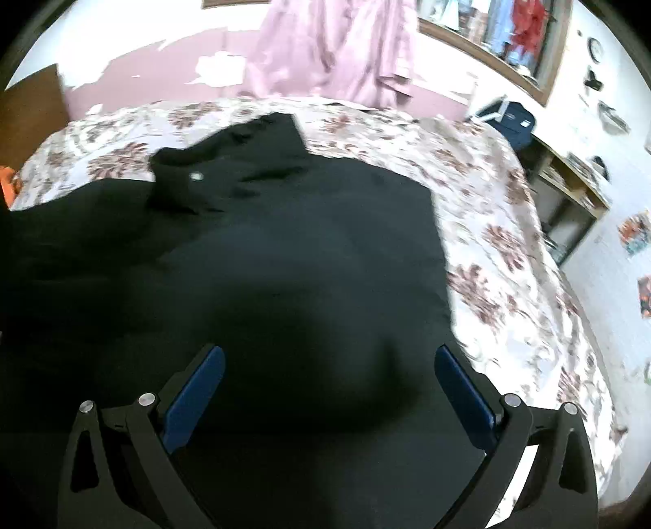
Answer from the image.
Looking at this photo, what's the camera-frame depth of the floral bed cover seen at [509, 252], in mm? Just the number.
481

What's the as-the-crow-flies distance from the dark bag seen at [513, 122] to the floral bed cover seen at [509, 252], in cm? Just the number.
74.0

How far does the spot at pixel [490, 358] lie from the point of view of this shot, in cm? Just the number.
24.2

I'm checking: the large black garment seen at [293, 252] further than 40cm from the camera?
nope

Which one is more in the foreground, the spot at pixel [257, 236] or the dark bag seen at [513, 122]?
spot at pixel [257, 236]

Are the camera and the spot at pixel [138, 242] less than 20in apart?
yep

